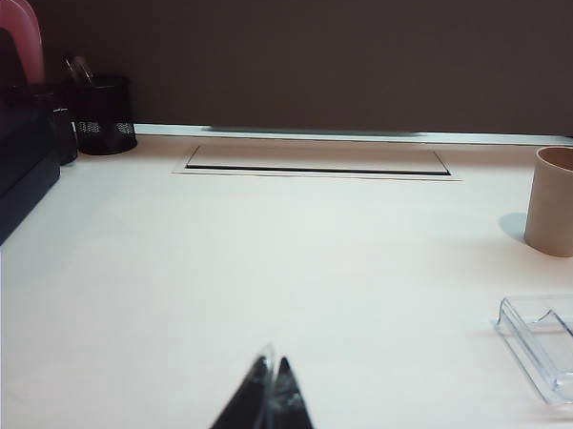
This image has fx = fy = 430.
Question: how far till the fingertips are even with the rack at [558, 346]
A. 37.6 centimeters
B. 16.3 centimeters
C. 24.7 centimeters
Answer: B.

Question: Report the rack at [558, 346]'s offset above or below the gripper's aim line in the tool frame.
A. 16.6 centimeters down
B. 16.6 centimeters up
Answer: A.

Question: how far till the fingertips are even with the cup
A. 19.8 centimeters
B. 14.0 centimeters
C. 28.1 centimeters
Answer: C.

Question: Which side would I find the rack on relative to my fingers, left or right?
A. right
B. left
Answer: A.

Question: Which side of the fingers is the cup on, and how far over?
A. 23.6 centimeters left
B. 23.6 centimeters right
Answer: B.

